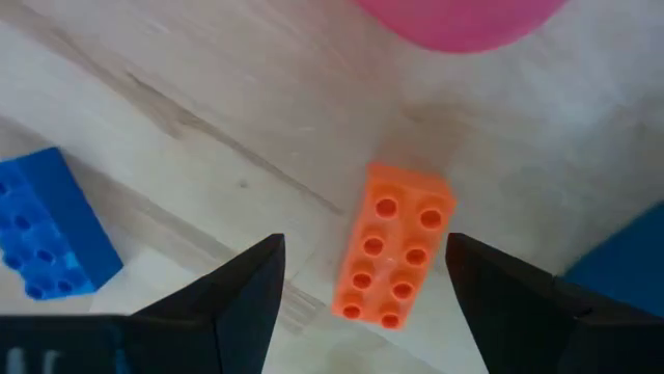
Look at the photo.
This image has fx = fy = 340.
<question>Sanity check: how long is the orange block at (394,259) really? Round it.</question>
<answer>0.06m.</answer>
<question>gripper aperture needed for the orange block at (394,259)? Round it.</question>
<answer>0.03m.</answer>
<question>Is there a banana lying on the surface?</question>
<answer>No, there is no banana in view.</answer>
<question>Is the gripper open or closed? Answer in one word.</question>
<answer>Open</answer>
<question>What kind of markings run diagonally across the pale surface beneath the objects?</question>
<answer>The pale surface has darker brownish streaks that look like wood grain.</answer>
